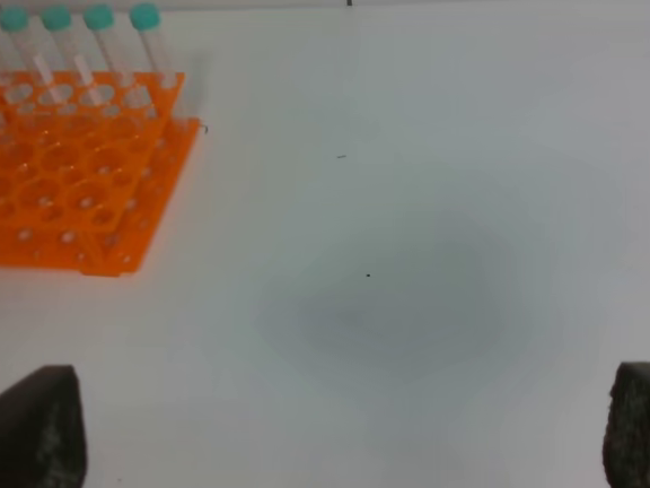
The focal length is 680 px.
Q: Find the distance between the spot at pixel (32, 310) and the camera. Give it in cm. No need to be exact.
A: 48 centimeters
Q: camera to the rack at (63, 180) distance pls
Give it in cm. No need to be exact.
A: 50 centimeters
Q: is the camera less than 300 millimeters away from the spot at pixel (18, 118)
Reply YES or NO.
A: NO
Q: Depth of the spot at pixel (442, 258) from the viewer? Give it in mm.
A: 479 millimeters
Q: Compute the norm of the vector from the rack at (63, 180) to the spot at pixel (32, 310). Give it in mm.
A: 96 millimeters
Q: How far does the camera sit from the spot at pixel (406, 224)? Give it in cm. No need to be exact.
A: 50 centimeters
